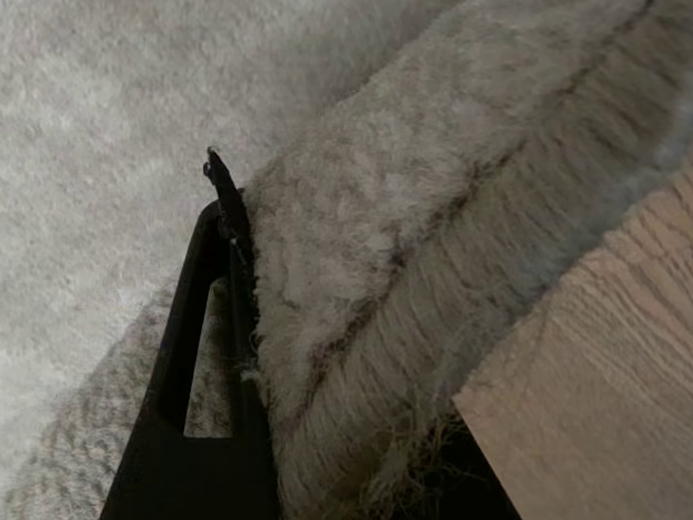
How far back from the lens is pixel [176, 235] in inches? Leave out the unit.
13.4
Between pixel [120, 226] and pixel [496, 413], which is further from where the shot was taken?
pixel [496, 413]
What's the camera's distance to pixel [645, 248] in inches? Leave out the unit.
14.3
